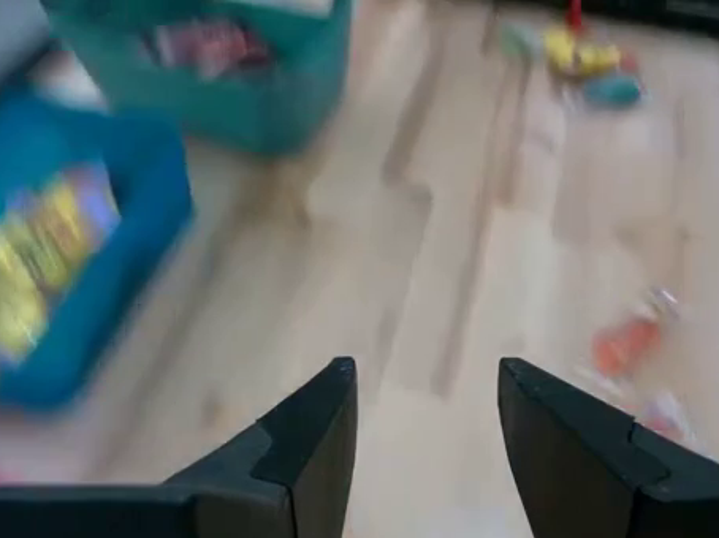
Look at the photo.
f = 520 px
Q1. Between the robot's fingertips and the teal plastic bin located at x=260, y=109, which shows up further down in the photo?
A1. The robot's fingertips

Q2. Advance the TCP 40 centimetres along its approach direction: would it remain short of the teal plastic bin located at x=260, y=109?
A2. No

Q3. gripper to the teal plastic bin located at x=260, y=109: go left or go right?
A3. Left

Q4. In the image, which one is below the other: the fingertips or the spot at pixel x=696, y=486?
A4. The spot at pixel x=696, y=486

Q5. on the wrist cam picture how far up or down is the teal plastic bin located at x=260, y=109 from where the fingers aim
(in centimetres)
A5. Up: 5.2 centimetres

